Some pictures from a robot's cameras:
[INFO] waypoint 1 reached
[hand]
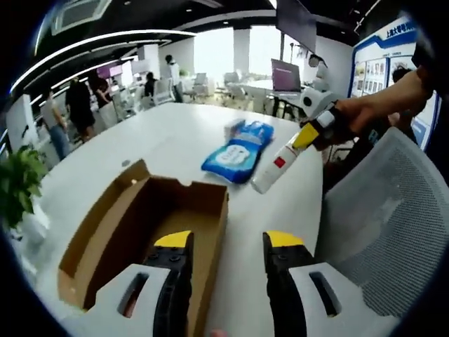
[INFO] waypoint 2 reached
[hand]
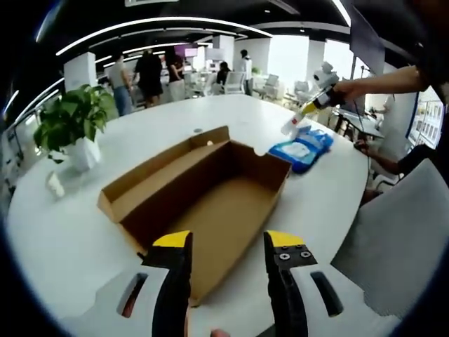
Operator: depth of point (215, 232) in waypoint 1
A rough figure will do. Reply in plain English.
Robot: Roughly 260 mm.
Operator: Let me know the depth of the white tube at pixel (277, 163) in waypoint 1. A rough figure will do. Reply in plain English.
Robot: Close to 211 mm.
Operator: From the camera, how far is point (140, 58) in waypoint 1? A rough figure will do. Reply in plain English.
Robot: Point (140, 58) in waypoint 1 sits about 3957 mm away.
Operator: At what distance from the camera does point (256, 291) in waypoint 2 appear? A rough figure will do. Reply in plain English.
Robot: Close to 169 mm.
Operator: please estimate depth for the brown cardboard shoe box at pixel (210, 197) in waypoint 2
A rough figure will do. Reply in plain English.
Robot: It's roughly 318 mm from the lens.
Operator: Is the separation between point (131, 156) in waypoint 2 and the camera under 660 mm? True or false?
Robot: True.
